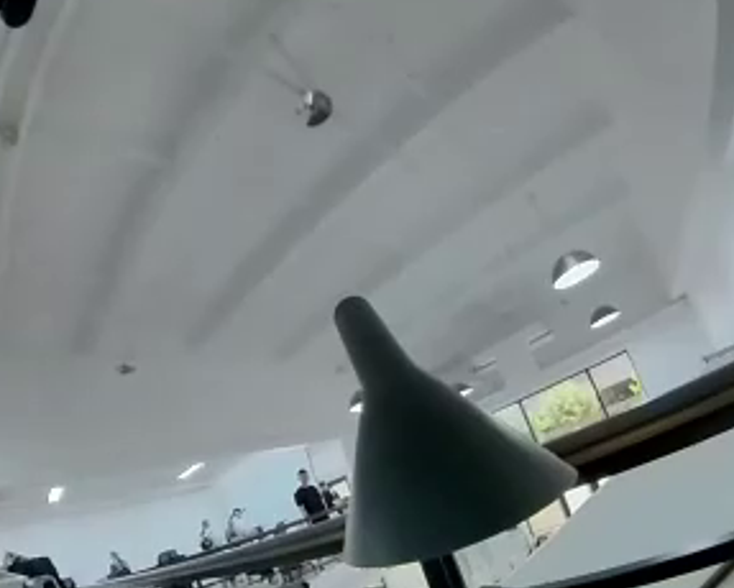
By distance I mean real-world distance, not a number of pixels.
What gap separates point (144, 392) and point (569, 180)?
6.31 meters

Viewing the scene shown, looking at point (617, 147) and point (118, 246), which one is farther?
point (617, 147)

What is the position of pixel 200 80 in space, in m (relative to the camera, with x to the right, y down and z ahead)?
(-1.172, -1.573, 2.658)

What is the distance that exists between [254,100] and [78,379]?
3923 mm

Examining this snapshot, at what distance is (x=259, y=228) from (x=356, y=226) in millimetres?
1085

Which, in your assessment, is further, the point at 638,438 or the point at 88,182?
the point at 88,182

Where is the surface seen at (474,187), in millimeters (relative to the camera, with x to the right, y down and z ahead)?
(1223, -1264, 4497)

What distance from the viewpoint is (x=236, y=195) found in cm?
359.7

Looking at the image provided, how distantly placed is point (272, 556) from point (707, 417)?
99.0cm

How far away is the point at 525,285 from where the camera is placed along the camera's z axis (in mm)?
6225

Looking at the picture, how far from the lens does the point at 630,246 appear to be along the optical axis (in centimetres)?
579.6

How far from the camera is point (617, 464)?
0.46 metres

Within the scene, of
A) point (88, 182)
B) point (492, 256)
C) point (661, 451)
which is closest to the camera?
point (661, 451)

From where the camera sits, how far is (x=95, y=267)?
11.453ft

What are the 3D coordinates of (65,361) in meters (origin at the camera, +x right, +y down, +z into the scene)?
(-3.640, 0.612, 3.999)

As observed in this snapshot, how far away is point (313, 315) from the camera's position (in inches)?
217.05

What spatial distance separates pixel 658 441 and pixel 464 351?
7212mm

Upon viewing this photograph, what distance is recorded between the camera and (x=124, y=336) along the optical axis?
4.34 metres

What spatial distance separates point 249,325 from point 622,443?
5143 mm

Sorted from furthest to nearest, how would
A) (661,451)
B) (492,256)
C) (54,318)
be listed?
(492,256), (54,318), (661,451)

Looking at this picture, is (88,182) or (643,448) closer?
(643,448)

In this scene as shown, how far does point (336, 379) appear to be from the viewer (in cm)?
679.0

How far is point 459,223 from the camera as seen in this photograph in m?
4.92
